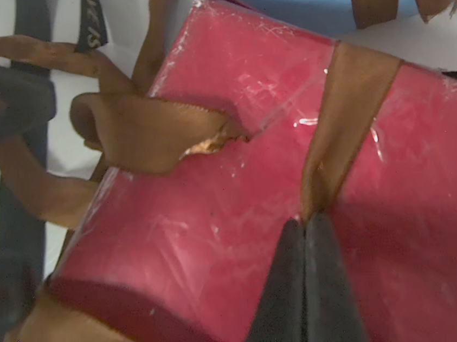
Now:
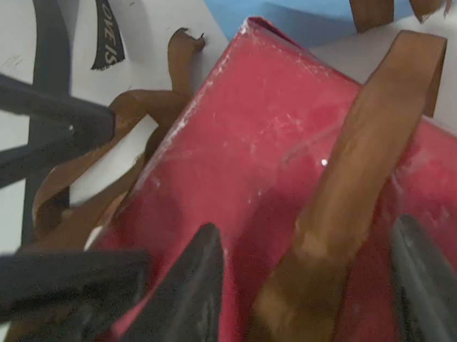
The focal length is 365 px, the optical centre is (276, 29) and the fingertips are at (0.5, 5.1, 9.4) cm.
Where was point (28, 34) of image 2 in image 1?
[6, 10]
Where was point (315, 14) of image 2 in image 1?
[312, 9]
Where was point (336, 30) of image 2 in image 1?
[334, 25]
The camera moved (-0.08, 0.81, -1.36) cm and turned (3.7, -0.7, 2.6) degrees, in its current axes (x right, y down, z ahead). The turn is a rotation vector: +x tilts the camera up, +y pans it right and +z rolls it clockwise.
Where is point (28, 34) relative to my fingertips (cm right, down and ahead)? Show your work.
Same point in image 1: (6, 10)
Lens distortion: small
Corrected for the turn = (6, 10) rotated by (-3.7, 0.7, -2.6) degrees = (13, 46)
Parallax in x = 13 - 28 = -15 px
Pixels from centre = 13 - 276 = -263 px
Depth = (focal length * move right - pixels from centre * move ahead) / parallax = (365 * (-0.08) - (-263) * (-1.36)) / (-15) = (-29.2 - 357.68) / (-15) = -386.88 / (-15) = 25.8 cm
Right of the camera ~ -17.7 cm
Down from the camera ~ 0.4 cm
Offset = (right, down, depth) - fingertips = (-17.7, 0.4, 25.8) - (0.5, 5.1, 9.4) = (-18.2, -4.7, 16.4) cm
Is that point where the fingertips would close? no
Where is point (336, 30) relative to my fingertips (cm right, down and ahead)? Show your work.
Same point in image 1: (334, 25)
Lens distortion: small
Corrected for the turn = (334, 25) rotated by (-3.7, 0.7, -2.6) degrees = (339, 46)
Parallax in y = 46 - 30 = 16 px
Pixels from centre = 46 - 29 = 17 px
Depth = (focal length * move down - pixels from centre * move ahead) / parallax = (365 * 0.81 - 17 * (-1.36)) / 16 = (295.65 - (-23.12)) / 16 = 318.77 / 16 = 19.9 cm
Right of the camera = (x - centre x) * depth / focal length = (336 - 276) * 19.9 / 365 = 3.3 cm
Down from the camera = (y - centre y) * depth / focal length = (30 - 29) * 19.9 / 365 = 0.1 cm
Offset = (right, down, depth) - fingertips = (3.3, 0.1, 19.9) - (0.5, 5.1, 9.4) = (2.8, -5.0, 10.5) cm
Is that point where the fingertips would close? no
